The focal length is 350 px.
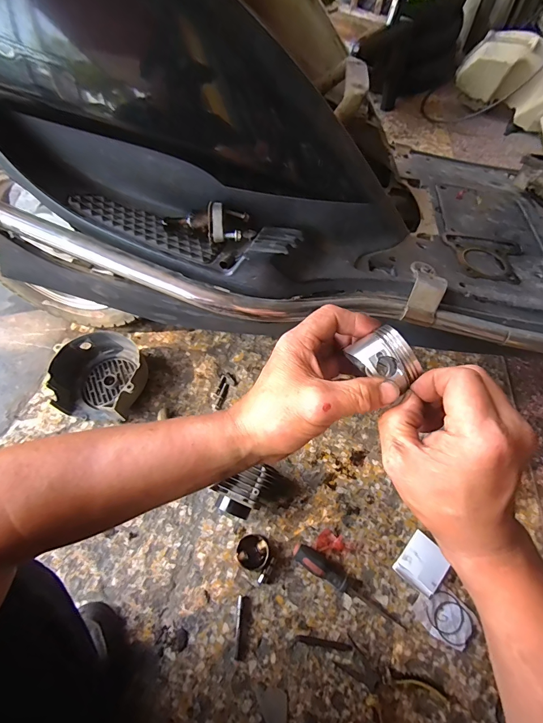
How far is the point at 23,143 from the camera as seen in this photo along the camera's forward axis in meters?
0.32

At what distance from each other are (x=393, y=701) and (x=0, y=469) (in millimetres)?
596

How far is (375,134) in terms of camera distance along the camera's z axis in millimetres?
567

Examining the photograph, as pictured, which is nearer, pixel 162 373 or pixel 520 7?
pixel 162 373

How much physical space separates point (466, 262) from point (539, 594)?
1.240 ft

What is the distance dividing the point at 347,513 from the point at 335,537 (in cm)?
4.5

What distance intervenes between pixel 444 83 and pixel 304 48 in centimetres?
93.8

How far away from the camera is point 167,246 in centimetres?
34.0

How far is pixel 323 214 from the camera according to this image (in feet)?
1.31

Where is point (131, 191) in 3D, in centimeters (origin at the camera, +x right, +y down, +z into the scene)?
(-13.8, -16.8, 35.4)

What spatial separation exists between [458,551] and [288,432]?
0.417 feet

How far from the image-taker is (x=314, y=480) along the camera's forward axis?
25.17 inches

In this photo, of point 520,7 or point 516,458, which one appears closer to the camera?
point 516,458

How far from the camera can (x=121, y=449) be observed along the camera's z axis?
0.797 feet

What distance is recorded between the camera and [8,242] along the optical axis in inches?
12.46

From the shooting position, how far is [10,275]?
0.35 metres

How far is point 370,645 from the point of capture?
521mm

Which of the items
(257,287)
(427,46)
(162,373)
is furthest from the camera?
(427,46)

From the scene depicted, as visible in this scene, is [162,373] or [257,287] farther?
[162,373]

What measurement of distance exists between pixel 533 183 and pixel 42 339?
969mm

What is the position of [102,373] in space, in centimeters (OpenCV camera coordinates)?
(-34.7, 2.5, 73.4)

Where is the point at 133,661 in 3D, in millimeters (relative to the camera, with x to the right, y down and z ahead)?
(-203, 444, 523)

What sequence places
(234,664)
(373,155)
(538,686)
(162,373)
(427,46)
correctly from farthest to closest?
(427,46), (162,373), (373,155), (234,664), (538,686)
